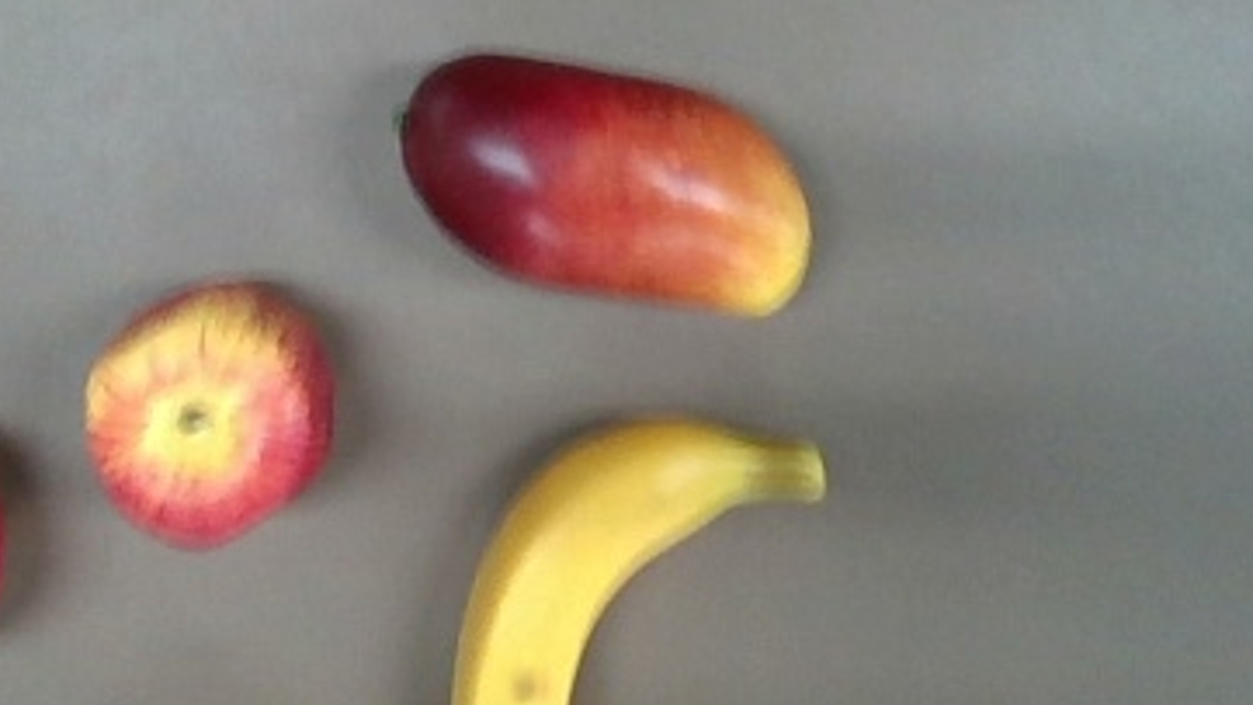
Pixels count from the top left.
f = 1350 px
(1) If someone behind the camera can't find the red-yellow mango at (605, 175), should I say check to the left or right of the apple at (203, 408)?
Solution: Right
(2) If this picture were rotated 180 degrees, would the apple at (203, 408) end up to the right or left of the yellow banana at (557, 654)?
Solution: Right
